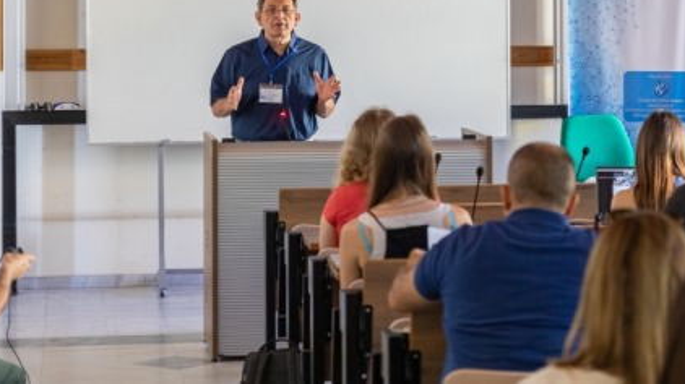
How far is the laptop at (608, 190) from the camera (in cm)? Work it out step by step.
Opposite edges: (599, 167), (599, 219)
Physical size ≈ 20.4 cm
Size in the image = 219 - 167 = 52 px
Focal length ≈ 1650 px
Depth = focal length × physical size / size in the image = 1650 × 20.4 / 52 = 647.3 cm
